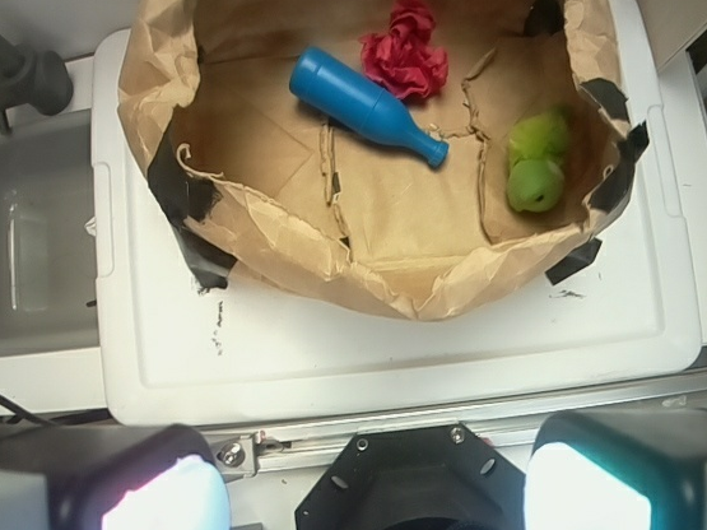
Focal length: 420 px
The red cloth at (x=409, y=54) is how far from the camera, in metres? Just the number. 0.266
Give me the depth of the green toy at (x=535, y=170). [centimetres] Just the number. 25.5
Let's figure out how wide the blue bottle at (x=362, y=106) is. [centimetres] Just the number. 3.2
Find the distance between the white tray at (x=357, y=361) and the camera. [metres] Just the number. 0.279
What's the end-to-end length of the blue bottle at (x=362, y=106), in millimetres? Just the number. 114
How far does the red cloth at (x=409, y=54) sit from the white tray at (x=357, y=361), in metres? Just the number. 0.203
